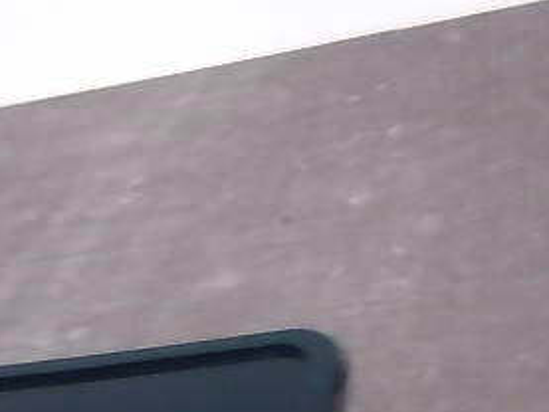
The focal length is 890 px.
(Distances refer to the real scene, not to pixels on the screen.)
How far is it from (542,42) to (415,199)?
0.688 ft

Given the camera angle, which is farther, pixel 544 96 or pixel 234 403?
pixel 544 96

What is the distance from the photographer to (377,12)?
2.281ft

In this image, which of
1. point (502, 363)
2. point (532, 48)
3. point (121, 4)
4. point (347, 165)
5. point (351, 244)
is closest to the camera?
point (502, 363)

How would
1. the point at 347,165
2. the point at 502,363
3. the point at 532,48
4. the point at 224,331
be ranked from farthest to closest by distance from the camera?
the point at 532,48 → the point at 347,165 → the point at 224,331 → the point at 502,363

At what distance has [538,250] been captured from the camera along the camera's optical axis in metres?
0.39

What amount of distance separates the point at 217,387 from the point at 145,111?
373 mm

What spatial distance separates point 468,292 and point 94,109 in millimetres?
425

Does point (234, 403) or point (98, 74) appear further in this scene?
point (98, 74)

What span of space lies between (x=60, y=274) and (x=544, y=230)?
24.9cm

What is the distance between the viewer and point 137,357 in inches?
14.81

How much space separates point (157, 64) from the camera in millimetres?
739

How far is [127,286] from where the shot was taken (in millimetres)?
447

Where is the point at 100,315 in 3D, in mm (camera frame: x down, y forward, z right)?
(52, 426, -83)

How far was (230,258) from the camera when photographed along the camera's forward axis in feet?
1.47

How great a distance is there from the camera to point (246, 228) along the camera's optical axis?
18.66 inches

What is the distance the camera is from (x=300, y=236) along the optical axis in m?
0.45

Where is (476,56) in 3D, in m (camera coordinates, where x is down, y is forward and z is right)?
(-0.100, 0.612, 0.136)

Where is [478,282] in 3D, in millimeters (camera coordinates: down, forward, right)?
(32, 376, 87)

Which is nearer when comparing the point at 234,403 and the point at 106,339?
the point at 234,403

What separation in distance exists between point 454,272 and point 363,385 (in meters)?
0.08

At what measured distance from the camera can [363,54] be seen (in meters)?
0.68

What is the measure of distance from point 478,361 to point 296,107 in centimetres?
31.5
